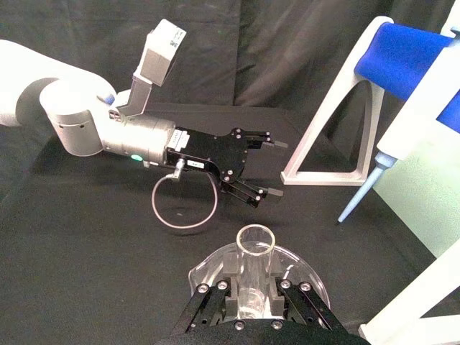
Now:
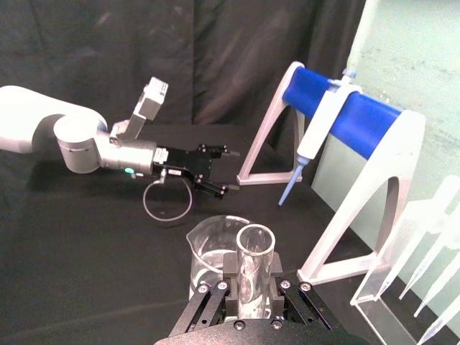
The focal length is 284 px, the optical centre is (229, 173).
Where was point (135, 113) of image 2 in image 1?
[136, 74]
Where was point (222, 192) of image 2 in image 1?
[258, 197]
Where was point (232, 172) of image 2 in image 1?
[276, 169]
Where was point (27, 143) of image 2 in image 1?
[10, 113]
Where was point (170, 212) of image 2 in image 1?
[190, 215]
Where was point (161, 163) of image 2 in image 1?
[178, 150]
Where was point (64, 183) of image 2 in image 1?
[72, 166]
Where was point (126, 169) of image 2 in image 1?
[132, 156]
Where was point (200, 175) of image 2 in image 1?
[230, 171]
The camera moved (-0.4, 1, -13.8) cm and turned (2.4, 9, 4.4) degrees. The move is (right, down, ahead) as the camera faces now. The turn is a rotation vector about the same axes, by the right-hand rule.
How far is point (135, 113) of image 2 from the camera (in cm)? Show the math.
Same point in image 1: (136, 74)
Lens distortion: small
With the camera's turn undone = (136, 74) rotated by (-2.4, -9, -4.4) degrees = (78, 90)
Disparity in x = 78 - 135 = -57 px
Pixels from centre = 78 - 229 = -151 px
Depth = (focal length * move right - pixels from centre * move ahead) / disparity = (284 * (-0.4) - (-151) * (-13.8)) / (-57) = (-113.6 - 2083.8) / (-57) = -2197.4 / (-57) = 38.6 cm
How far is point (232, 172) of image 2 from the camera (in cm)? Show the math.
Same point in image 1: (276, 169)
Lens distortion: small
With the camera's turn undone = (276, 169) rotated by (-2.4, -9, -4.4) degrees = (231, 179)
Disparity in y = 179 - 172 = 7 px, too small to triangulate
Estimated depth: about 69.2 cm
